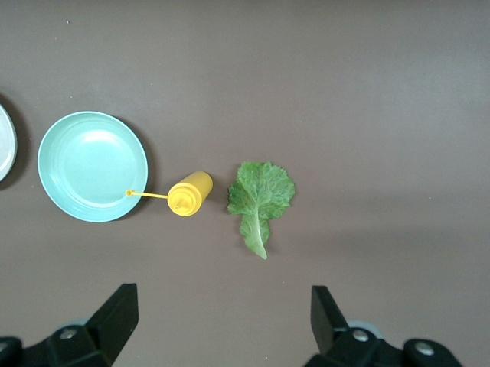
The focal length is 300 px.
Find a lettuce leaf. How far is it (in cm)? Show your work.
Pixel: (262, 190)
Endpoints: (242, 234), (273, 165)
Span in pixels = √((273 − 242)² + (234 − 165)²) = 76 px
Real span ≈ 13.9 cm
Distance from the camera = focal length × real span ÷ span in pixels = 300 × 13.9 ÷ 76 = 54.9 cm
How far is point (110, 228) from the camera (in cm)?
56.7
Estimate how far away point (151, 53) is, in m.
0.51
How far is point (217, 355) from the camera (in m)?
0.61
